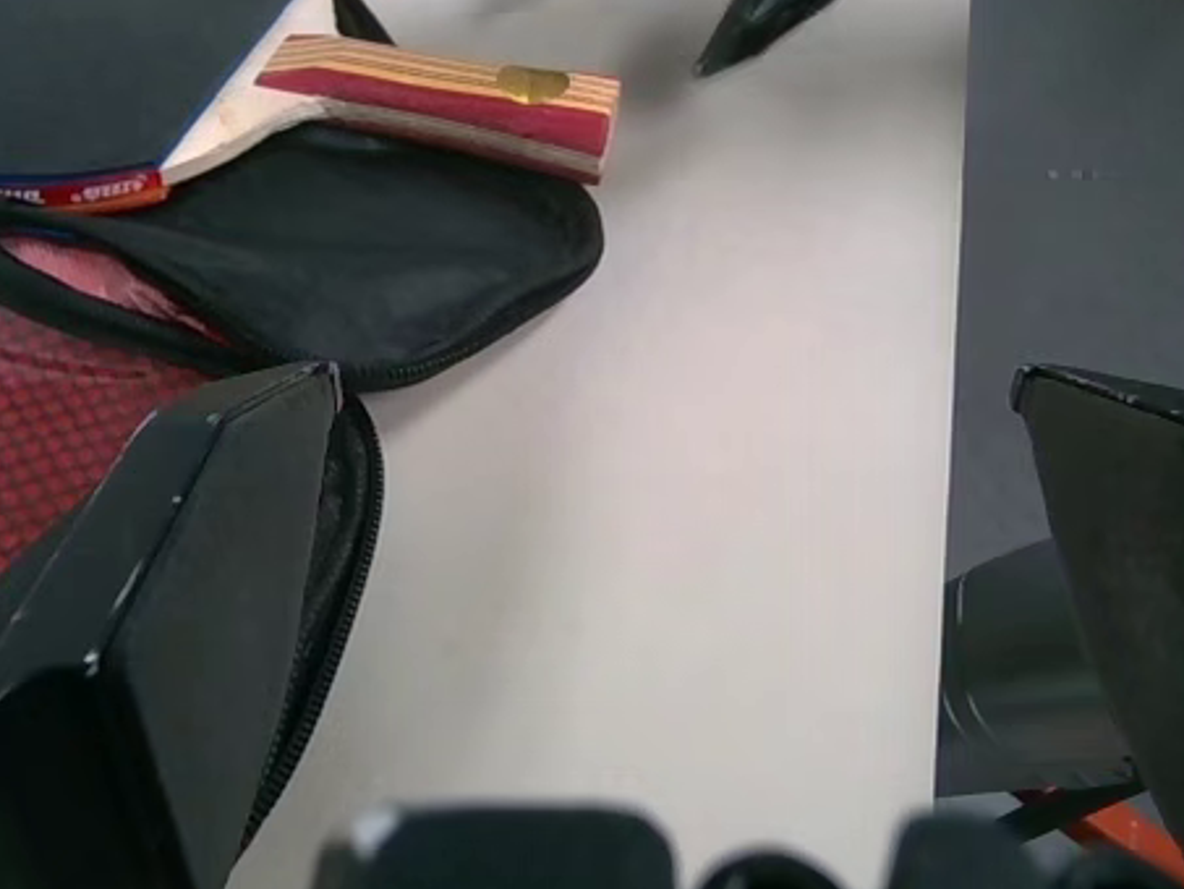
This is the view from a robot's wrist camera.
The true width of the wooden paddle handle is 0.024 m.
The wooden paddle handle appears at a camera distance of 0.274 m.
Measured from the camera, the table tennis paddle at (35, 32) is 0.290 m away.
